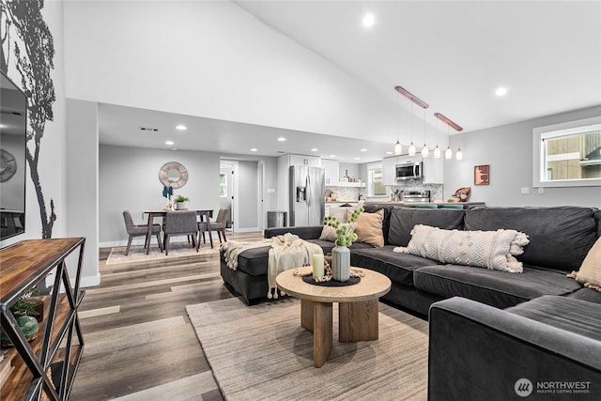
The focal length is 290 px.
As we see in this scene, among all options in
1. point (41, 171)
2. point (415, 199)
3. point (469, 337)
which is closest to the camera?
point (469, 337)

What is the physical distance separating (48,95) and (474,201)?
22.4 ft

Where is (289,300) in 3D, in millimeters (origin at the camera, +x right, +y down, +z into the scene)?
(-105, 977, 2844)

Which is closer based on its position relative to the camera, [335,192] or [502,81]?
[502,81]

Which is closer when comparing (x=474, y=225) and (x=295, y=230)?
(x=474, y=225)

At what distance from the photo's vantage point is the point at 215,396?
1.51 m

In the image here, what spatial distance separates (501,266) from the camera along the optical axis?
220 cm

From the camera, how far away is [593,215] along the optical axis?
2121mm

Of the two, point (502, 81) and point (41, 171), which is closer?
point (41, 171)

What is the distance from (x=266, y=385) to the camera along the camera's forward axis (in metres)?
1.56

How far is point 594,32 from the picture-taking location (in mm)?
3215

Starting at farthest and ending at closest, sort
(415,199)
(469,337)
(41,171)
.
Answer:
(415,199), (41,171), (469,337)

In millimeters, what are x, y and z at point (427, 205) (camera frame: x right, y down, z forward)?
(2406, 89, 5531)

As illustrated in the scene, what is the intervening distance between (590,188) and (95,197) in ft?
22.5

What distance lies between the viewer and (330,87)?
5.20 metres

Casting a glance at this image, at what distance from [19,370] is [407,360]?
189 cm

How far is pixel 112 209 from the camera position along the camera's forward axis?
6215mm

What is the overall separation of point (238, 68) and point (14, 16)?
278 cm

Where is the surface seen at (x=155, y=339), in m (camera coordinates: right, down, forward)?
(-1.05, 1.00, 2.11)

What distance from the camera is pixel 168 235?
16.8 feet

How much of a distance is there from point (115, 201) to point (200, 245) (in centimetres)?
210

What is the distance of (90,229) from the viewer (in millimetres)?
3453

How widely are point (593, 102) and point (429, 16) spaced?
9.46 feet
